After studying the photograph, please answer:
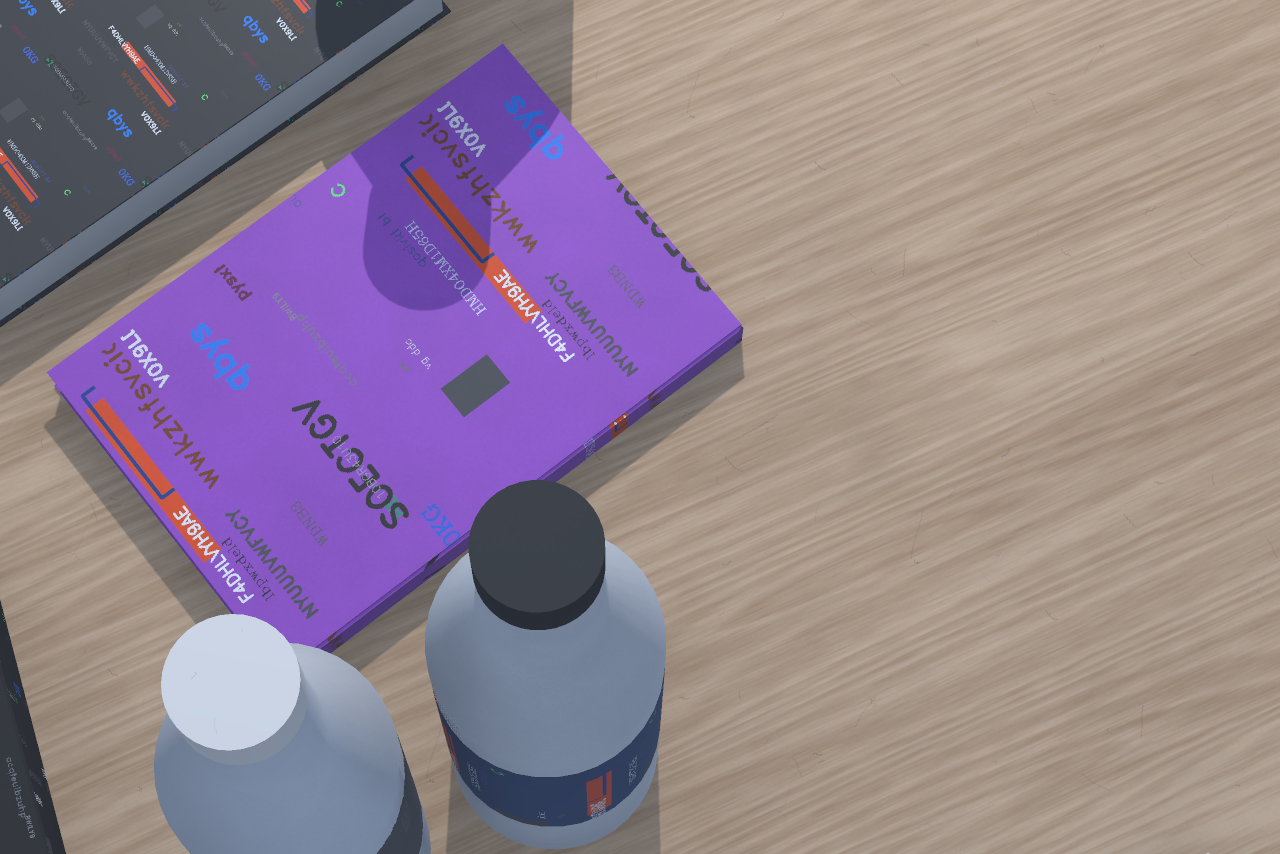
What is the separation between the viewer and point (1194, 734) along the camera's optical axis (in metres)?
0.882

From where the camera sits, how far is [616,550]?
2.458 feet

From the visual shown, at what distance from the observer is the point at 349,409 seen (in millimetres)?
894

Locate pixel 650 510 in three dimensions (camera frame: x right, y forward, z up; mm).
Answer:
(3, 901, -25)

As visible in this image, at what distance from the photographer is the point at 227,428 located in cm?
89.2

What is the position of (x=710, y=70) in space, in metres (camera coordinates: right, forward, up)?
(0.022, 0.943, 0.112)

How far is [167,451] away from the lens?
89.0 cm

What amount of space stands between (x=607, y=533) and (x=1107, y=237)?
181 millimetres

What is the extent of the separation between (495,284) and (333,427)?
0.215 ft

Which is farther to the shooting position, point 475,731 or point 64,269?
point 64,269

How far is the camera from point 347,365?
89.9 centimetres

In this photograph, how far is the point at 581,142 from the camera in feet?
3.019

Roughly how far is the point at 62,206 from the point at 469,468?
145 millimetres

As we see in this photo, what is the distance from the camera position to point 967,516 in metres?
0.901

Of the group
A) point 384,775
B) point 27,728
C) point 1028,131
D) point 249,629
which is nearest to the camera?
point 249,629

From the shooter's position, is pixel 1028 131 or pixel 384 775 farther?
pixel 1028 131

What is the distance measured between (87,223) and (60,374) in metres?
0.046
